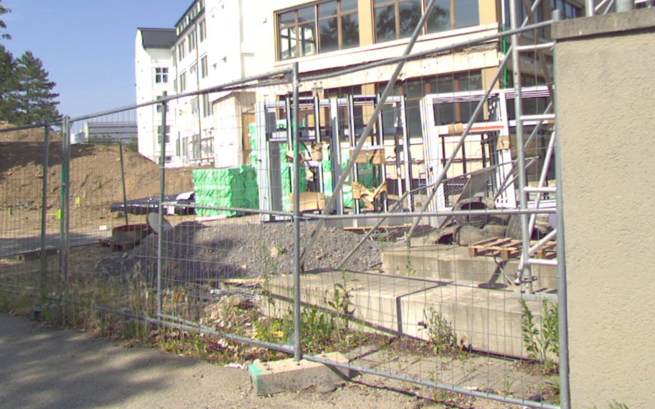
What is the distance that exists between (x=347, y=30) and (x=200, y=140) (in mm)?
36942

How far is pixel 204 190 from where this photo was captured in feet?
57.7

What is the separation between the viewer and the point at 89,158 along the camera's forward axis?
24.8 metres

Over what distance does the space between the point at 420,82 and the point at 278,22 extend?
29.4ft

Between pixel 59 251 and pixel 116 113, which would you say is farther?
pixel 59 251

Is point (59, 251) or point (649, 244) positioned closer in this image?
point (649, 244)

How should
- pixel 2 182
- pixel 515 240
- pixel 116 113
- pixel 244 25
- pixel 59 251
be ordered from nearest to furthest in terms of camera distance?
pixel 116 113
pixel 515 240
pixel 59 251
pixel 2 182
pixel 244 25

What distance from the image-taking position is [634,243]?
6.92m

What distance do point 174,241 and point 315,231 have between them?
2.28 meters

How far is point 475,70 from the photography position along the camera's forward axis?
24.6 metres

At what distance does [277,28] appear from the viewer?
102 ft

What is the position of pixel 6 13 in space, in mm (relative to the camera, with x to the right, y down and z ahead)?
(-13005, -7525, 24368)

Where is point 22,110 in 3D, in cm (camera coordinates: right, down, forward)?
(-3891, -1174, 7810)

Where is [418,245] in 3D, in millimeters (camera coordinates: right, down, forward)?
(1523, 646, 10596)

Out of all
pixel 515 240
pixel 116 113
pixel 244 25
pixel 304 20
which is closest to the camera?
pixel 116 113

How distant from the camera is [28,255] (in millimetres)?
11829

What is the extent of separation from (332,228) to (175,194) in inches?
458

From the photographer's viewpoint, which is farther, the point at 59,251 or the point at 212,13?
the point at 212,13

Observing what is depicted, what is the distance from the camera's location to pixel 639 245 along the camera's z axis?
22.6ft

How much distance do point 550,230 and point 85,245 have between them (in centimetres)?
946

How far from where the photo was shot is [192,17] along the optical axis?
70502 millimetres

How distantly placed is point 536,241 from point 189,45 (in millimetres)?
72806

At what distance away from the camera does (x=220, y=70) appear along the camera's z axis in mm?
45308
